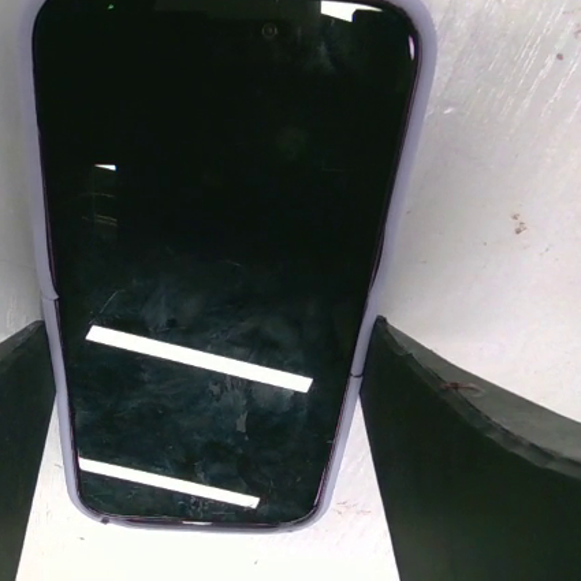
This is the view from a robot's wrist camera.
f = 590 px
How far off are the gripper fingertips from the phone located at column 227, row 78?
0.065 meters
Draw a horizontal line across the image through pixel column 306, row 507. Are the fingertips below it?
no
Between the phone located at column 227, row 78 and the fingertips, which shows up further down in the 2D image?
the fingertips
